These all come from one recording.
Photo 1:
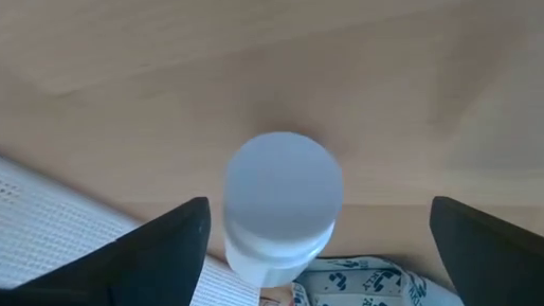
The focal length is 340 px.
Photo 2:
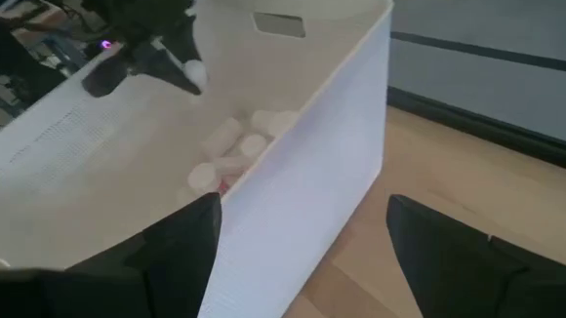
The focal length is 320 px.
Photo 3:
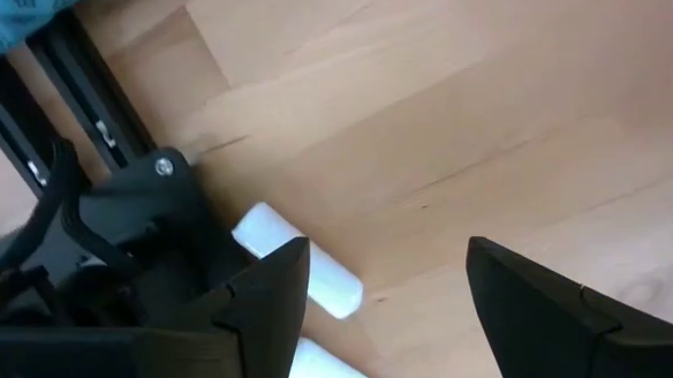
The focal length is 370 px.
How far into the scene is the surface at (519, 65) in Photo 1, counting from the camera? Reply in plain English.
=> Along the camera's viewing axis, the surface at (519, 65) in Photo 1 is 73 mm out.
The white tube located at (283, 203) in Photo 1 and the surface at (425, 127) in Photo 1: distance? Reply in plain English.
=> Straight-line distance, the white tube located at (283, 203) in Photo 1 to the surface at (425, 127) in Photo 1: 47 mm.
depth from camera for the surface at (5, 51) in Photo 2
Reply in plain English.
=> Measured from the camera, the surface at (5, 51) in Photo 2 is 503 mm away.
